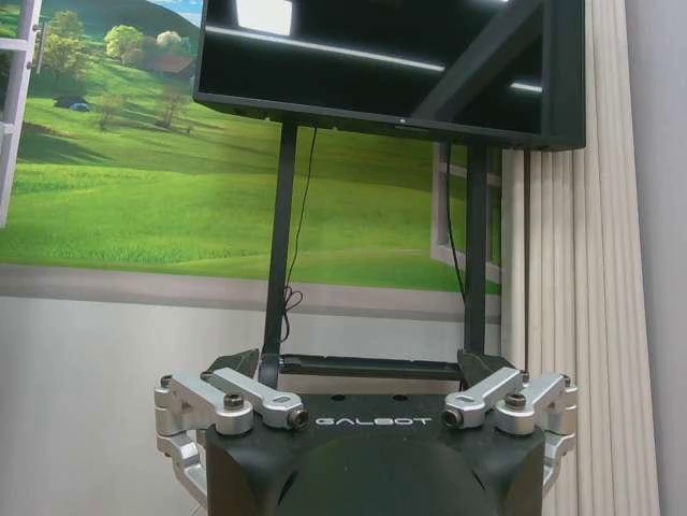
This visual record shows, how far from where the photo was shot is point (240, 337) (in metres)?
1.142

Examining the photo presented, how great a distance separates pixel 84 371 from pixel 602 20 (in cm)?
174.0

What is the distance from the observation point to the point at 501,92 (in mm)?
1037

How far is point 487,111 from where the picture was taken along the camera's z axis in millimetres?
1029

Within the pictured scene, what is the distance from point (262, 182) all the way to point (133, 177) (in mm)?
355

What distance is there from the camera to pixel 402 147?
4.103ft

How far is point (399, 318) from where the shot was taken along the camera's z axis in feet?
3.906

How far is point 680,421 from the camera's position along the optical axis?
3.379ft

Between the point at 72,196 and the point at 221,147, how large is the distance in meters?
0.424

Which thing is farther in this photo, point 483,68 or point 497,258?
point 497,258

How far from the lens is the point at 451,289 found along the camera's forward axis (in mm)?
1215

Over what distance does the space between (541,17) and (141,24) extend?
1.111 metres

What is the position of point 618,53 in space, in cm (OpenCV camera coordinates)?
(80.6, -59.7, 119.2)

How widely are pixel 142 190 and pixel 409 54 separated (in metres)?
0.793

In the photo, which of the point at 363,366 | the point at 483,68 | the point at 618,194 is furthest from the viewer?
the point at 618,194

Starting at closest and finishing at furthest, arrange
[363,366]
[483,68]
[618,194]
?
[363,366]
[483,68]
[618,194]

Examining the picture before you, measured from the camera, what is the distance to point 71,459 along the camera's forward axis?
106.7 cm

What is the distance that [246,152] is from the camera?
1204 millimetres

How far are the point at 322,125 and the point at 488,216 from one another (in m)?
0.572

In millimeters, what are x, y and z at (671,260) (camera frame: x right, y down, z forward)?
(860, -2, 1071)

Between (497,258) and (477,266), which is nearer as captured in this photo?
(477,266)

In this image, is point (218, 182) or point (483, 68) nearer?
point (483, 68)

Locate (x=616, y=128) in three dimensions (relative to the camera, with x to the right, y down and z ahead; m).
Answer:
(0.780, -0.371, 1.162)
